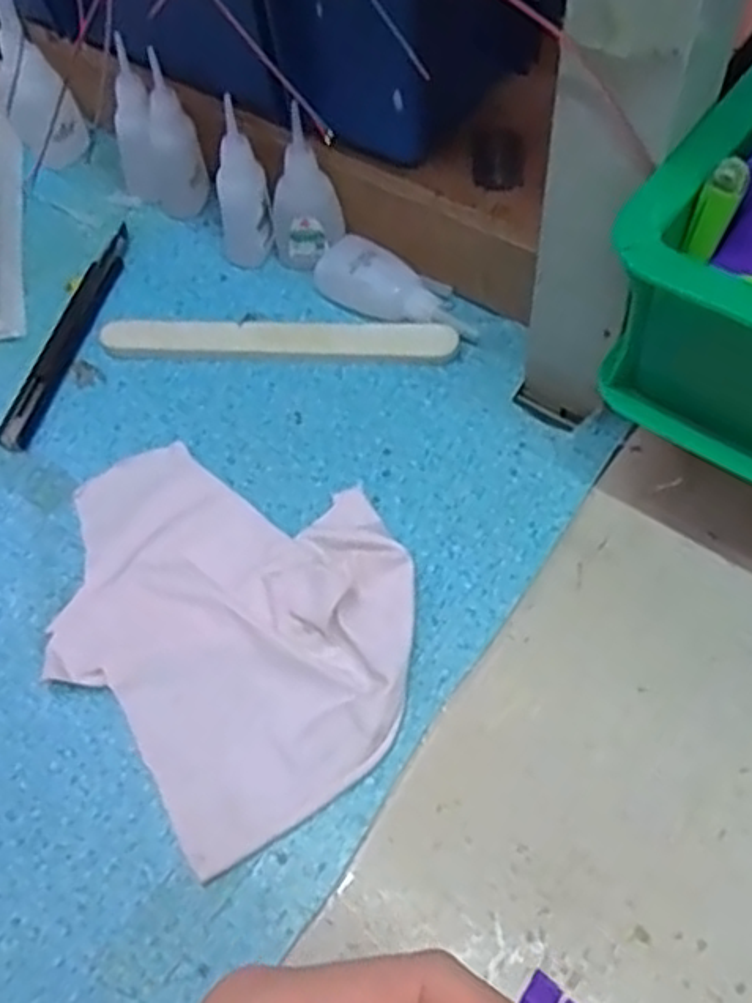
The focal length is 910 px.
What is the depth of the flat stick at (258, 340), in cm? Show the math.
Opposite edges: (99, 335), (459, 342)
True span ≈ 17.7 cm
Span in the image = √((459 - 99)² + (342 - 335)²) = 360 px
Depth = focal length · true span / span in the image = 910 · 17.7 / 360 = 44.7 cm
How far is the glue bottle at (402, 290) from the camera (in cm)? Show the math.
Opposite edges: (321, 254), (475, 339)
True span ≈ 8.7 cm
Span in the image = √((475 - 321)² + (339 - 254)²) = 176 px
Depth = focal length · true span / span in the image = 910 · 8.7 / 176 = 45.0 cm
